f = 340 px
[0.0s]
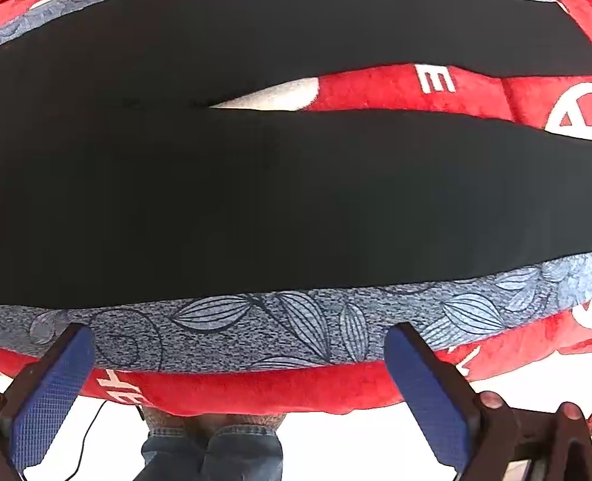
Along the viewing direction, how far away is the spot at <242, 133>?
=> Approximately 0.224 m.
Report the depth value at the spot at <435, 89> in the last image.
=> Looks like 0.242 m.
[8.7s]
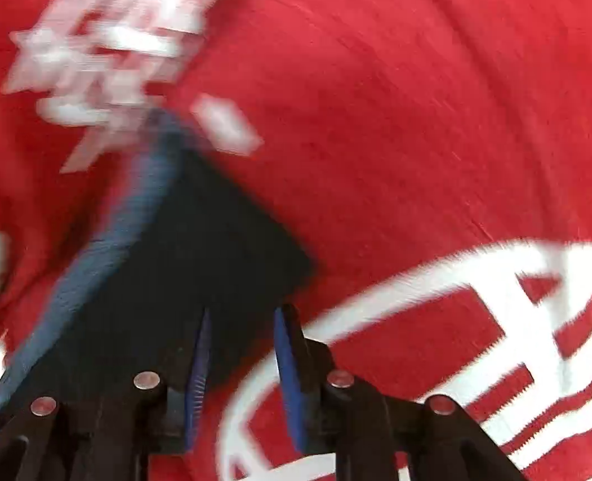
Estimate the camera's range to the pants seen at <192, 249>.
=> That's 0.238 m.
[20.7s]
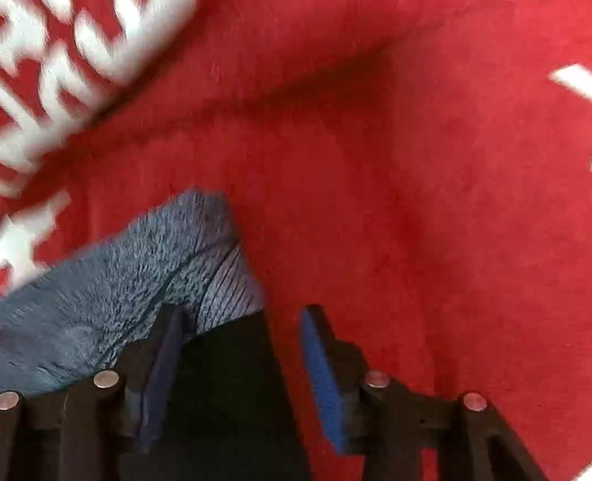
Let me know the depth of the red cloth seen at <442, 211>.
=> I'd say 0.169 m.
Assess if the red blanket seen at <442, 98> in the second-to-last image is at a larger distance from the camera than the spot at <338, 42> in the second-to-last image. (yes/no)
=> no
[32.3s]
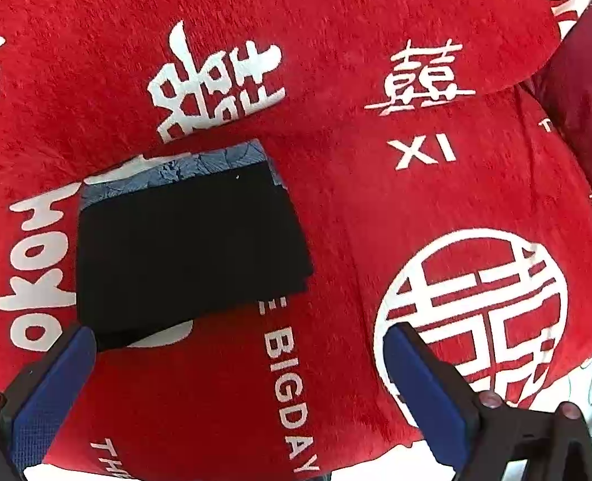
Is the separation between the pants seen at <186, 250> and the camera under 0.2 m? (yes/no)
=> no
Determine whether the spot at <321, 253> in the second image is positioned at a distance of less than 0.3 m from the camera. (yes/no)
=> yes
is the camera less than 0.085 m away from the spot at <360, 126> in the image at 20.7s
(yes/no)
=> no
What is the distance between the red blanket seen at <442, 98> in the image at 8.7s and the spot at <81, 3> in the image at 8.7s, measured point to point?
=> Roughly 0.246 m.
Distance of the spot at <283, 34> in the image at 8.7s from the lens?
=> Roughly 0.214 m from the viewpoint.
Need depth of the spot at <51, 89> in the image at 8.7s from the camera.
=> Depth: 0.189 m.
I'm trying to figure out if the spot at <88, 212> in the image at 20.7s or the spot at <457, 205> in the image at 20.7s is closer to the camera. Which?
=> That's the spot at <457, 205> in the image at 20.7s.
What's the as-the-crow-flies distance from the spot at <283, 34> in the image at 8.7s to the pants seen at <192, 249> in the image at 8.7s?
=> Best guess: 0.170 m.
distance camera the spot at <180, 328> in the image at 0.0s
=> 0.208 m.
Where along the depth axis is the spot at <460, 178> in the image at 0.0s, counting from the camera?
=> Looks like 0.225 m.
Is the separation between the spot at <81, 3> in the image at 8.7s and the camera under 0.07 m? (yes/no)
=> no
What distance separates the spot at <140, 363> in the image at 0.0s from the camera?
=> About 0.210 m from the camera.
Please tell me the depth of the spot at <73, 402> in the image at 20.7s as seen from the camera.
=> 0.061 m or so.
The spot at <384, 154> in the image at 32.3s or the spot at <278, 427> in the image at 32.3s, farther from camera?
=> The spot at <384, 154> in the image at 32.3s is the more distant one.
